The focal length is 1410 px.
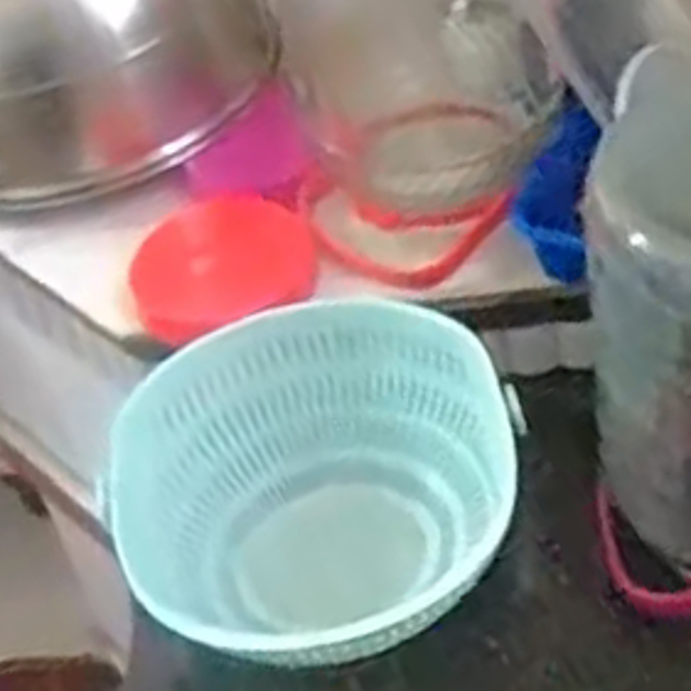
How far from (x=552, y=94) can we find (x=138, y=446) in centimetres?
32.9

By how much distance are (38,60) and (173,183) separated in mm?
132

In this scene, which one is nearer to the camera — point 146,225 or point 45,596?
point 146,225

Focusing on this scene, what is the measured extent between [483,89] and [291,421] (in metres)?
0.255

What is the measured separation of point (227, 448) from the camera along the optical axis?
0.892m

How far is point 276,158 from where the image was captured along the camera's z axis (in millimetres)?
1009

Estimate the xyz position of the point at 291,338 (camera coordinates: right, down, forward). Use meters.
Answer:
(-0.033, -0.005, 0.868)

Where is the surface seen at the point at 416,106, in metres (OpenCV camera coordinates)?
(0.048, -0.163, 0.956)

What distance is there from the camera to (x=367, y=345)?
0.872 meters

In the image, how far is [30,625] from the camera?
1.683 meters

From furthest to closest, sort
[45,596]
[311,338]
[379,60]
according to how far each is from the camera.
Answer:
[45,596] → [379,60] → [311,338]

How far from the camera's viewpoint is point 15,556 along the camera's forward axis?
1.666 meters

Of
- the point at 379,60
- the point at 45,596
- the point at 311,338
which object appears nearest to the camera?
the point at 311,338

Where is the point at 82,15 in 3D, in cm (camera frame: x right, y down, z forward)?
(-17.3, -21.6, 92.3)

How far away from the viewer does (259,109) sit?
1000 mm

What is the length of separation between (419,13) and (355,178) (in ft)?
0.404

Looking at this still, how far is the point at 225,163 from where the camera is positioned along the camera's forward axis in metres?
1.007

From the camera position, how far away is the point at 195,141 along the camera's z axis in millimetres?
993

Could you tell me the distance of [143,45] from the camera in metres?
0.938

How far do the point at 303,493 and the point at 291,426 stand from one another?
0.143 ft

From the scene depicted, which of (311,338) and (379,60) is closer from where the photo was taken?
(311,338)

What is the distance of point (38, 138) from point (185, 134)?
0.100 metres

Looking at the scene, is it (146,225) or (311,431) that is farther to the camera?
(146,225)
